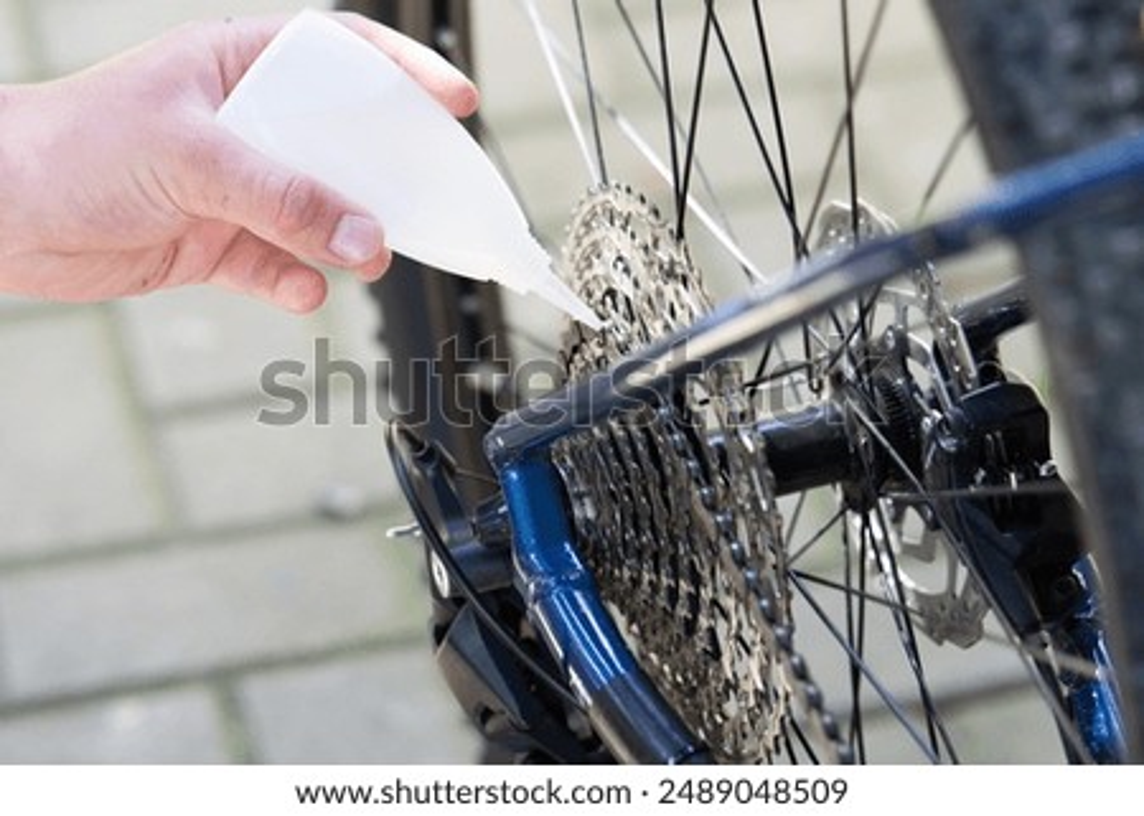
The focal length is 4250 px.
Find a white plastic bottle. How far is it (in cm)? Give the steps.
Position in the image: (392, 158)
Edges: (260, 57), (596, 321)
Size in the image = sqrt((596 - 260)^2 + (321 - 57)^2) = 427 px
Real size: about 12.5 cm
Depth = focal length * real size / size in the image = 4250 * 12.5 / 427 = 124.4 cm
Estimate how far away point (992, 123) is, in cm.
97.7
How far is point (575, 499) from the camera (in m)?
1.279
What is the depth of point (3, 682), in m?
1.724
